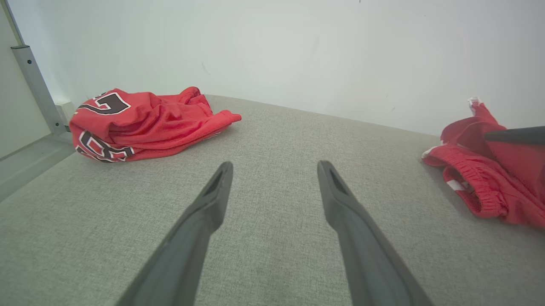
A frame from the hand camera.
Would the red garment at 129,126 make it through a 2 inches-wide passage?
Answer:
No.
